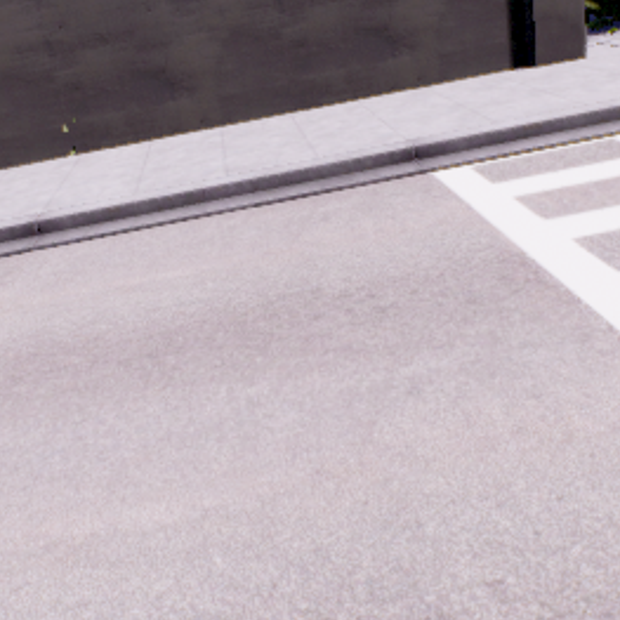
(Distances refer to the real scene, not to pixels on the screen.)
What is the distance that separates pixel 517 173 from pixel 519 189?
62 cm

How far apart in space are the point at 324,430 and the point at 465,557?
4.47 feet

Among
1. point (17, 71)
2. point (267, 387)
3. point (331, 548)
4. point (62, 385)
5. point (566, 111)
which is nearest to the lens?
point (331, 548)

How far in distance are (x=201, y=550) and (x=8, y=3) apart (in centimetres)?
1097

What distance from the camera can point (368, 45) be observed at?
42.5 ft

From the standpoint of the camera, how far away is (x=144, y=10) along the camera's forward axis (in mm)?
12213

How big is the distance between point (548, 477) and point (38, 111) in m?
11.2

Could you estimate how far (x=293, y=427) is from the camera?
4.94m

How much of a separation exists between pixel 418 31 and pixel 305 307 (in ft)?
27.3

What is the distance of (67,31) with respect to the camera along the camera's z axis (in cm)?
1218

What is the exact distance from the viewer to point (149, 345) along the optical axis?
20.8 feet

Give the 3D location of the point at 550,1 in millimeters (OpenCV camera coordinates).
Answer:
(4142, -5388, 12847)

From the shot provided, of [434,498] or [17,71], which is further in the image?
[17,71]

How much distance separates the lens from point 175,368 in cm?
591

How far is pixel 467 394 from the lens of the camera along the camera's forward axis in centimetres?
497

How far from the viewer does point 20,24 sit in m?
12.0

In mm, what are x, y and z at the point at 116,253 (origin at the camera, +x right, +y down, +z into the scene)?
(-2260, -690, 8661)

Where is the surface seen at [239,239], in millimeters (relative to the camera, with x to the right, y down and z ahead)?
(-807, -828, 8412)

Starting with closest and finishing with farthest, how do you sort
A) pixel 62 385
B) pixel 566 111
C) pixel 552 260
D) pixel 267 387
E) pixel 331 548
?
pixel 331 548 < pixel 267 387 < pixel 62 385 < pixel 552 260 < pixel 566 111

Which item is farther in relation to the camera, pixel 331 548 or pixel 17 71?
pixel 17 71

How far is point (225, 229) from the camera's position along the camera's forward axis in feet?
28.8

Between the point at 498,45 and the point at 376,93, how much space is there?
233cm

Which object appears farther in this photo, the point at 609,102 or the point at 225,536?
the point at 609,102
